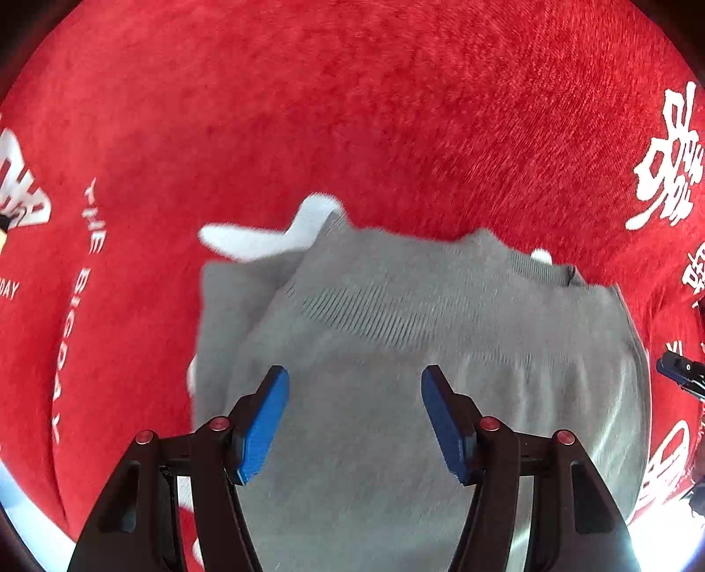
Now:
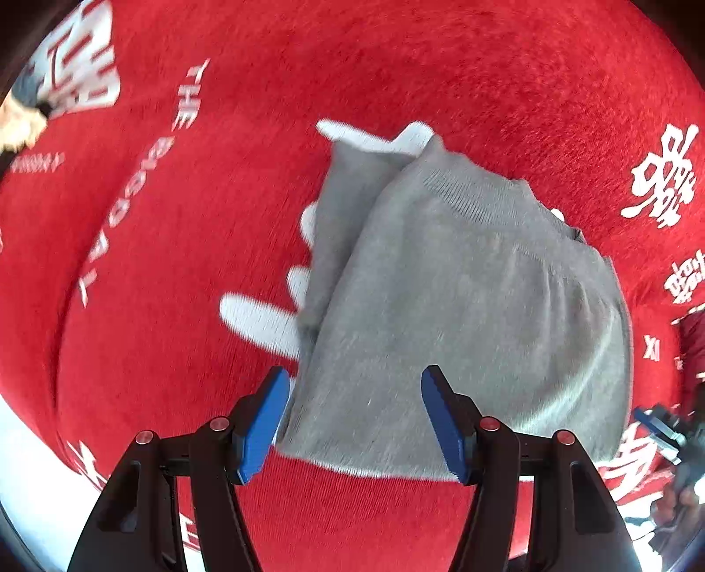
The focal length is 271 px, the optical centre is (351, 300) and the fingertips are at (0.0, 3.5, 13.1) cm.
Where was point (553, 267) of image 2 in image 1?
[533, 358]
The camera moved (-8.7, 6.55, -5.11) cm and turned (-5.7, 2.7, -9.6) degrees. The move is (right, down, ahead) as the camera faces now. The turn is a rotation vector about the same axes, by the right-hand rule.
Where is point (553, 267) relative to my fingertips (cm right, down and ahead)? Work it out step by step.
In image 1: (533, 358)
Lens distortion: too large to triangulate
Depth by eye ≈ 18.3 cm
Right of the camera ≈ 17.3 cm
Down from the camera ≈ -2.8 cm
Offset = (right, down, depth) - fingertips = (17.3, -2.8, 18.3) - (0.0, 3.5, 13.1) = (17.3, -6.3, 5.2) cm
Is that point where the fingertips would close? no
